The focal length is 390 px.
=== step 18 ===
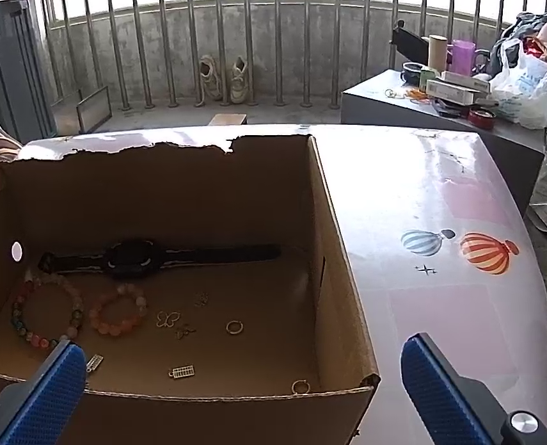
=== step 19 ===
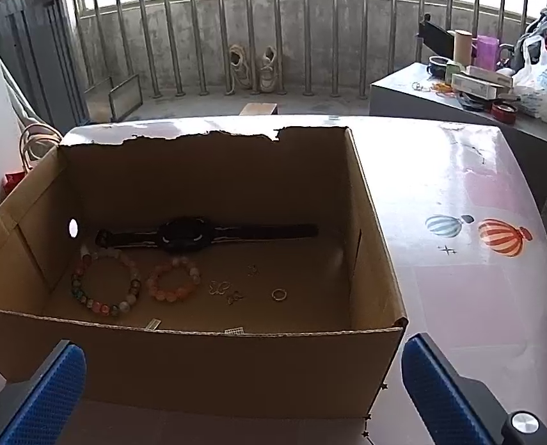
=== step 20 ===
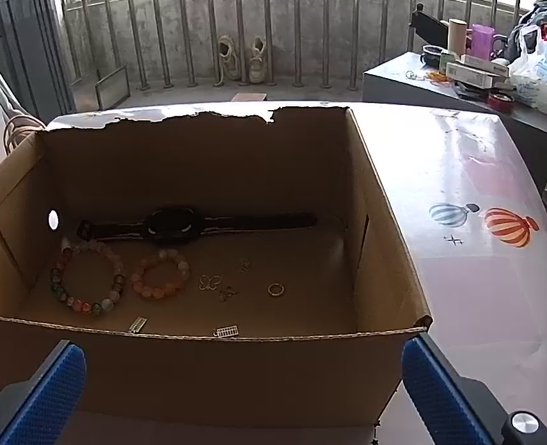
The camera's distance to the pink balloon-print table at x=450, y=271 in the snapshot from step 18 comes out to 34.8 centimetres.
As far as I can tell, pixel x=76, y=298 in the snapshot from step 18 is 31.1 centimetres from the camera.
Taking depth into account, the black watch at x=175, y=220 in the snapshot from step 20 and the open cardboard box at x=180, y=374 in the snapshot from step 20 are 21.1 centimetres apart.
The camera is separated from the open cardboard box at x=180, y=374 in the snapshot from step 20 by 17.5 centimetres.
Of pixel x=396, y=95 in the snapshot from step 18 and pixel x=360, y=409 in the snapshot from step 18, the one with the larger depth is pixel x=396, y=95 in the snapshot from step 18.
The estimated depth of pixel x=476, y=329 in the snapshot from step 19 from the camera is 30.5 centimetres.
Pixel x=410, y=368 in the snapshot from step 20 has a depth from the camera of 10.0 centimetres.
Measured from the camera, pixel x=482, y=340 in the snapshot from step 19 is 29.6 centimetres away.
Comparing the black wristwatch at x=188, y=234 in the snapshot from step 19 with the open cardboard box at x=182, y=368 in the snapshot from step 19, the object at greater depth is the black wristwatch.
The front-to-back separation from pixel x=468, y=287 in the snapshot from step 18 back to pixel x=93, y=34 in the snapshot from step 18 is 155.4 centimetres.
